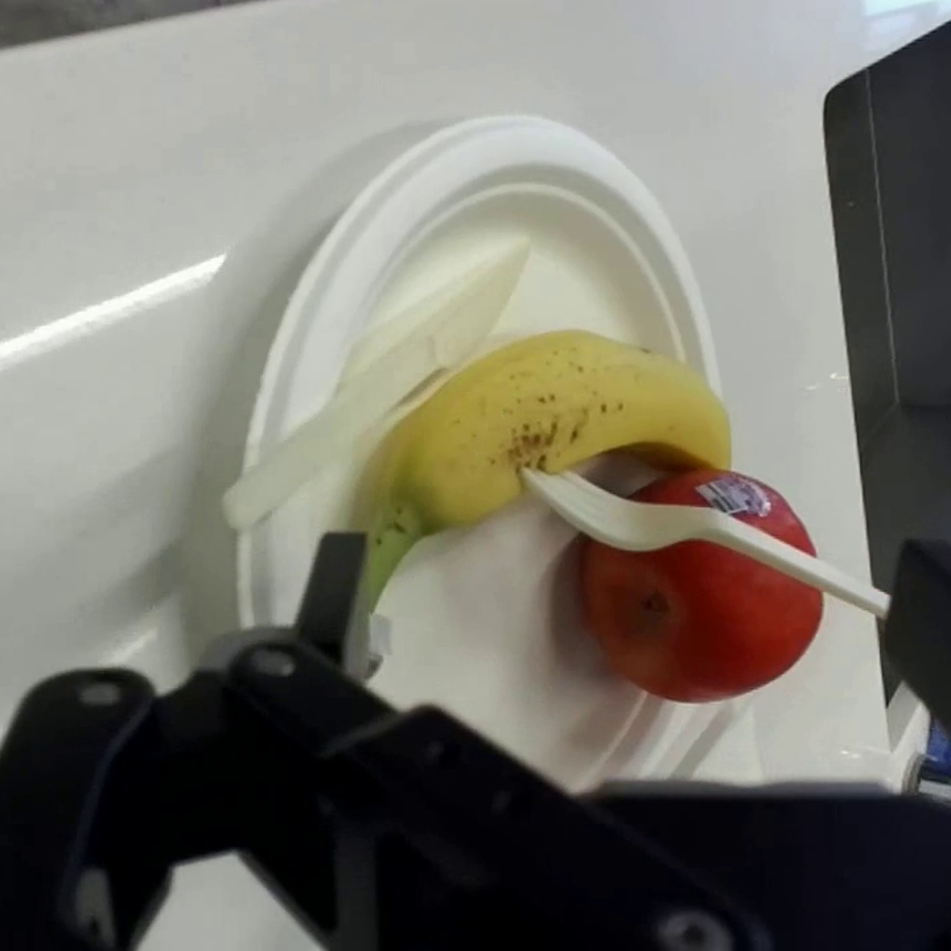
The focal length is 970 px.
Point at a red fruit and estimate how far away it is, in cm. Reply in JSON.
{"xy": [700, 606], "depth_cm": 29.6}
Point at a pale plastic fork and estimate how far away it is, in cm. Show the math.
Position in the image: (646, 525)
Edges: (532, 493), (857, 580)
Span in pixels = √((857 - 532)² + (580 - 493)²) = 336 px
Actual span ≈ 10.1 cm
Depth = focal length × actual span / span in pixels = 970 × 10.1 / 336 = 29.2 cm
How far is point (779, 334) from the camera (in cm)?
45.2
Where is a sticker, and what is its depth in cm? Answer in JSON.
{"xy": [733, 497], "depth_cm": 30.2}
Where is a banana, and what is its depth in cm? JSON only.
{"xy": [575, 398], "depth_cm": 27.5}
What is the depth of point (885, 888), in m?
0.083
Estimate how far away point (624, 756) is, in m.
0.355
